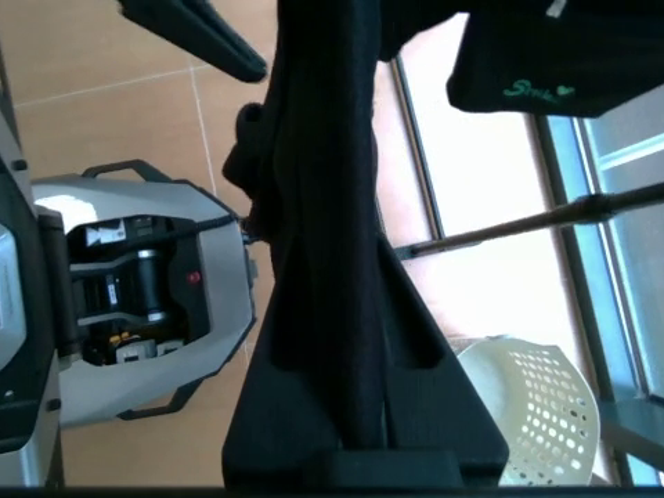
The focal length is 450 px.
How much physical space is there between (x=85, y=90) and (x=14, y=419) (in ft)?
3.830

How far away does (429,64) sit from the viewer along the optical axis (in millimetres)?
1352

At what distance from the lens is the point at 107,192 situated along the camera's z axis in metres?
0.994

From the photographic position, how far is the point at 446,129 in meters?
1.347

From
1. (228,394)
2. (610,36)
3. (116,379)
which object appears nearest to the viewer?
(610,36)

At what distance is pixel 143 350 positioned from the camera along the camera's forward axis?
1.050 meters

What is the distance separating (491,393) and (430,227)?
0.501 metres

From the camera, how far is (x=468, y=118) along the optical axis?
53.36 inches

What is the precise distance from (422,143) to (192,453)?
111.5cm

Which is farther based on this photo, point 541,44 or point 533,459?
point 533,459

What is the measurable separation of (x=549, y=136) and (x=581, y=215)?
941mm

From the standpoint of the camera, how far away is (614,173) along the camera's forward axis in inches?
51.92

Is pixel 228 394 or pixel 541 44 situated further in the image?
pixel 228 394

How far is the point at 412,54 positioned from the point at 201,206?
0.805m

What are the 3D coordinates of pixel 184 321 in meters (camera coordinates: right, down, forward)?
(-0.353, 0.175, 1.043)

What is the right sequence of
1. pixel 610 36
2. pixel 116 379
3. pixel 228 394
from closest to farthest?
pixel 610 36 → pixel 116 379 → pixel 228 394

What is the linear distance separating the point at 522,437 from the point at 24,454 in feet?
3.940

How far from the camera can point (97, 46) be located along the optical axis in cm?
125.4

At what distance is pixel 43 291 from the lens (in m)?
0.408

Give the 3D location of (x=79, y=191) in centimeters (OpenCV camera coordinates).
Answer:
(-58.6, -13.3, 98.7)

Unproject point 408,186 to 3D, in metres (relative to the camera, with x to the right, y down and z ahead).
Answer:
(0.224, -0.184, 1.322)

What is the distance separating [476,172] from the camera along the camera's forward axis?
4.433ft

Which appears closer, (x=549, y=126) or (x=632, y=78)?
(x=632, y=78)
